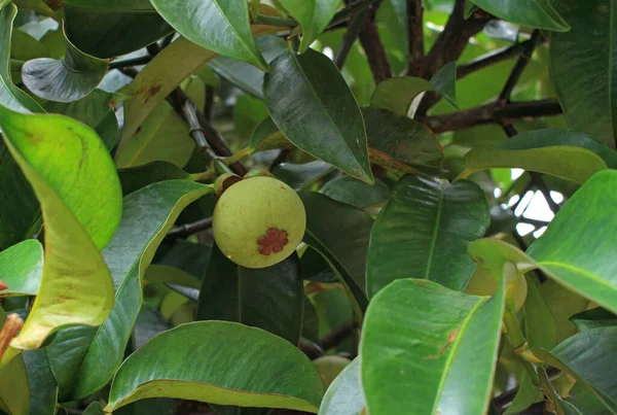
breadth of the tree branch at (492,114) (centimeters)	1.6
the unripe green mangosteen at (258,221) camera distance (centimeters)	66.6
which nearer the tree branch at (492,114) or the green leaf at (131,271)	green leaf
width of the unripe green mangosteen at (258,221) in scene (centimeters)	5.4
